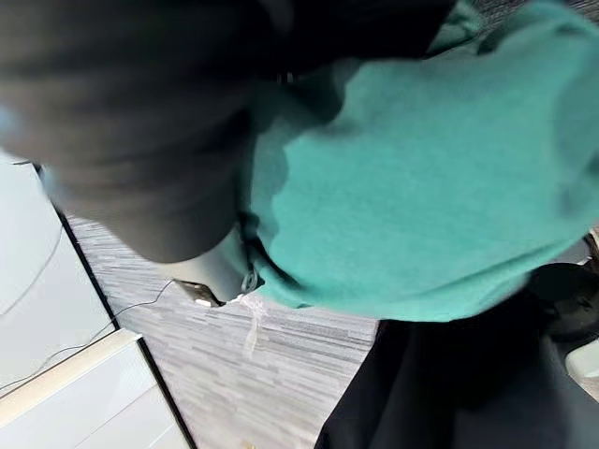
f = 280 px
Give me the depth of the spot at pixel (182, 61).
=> about 3 inches
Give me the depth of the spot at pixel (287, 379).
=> about 54 inches
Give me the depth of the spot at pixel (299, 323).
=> about 48 inches
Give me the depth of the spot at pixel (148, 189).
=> about 3 inches
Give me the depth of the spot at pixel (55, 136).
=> about 3 inches
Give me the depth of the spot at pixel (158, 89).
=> about 3 inches
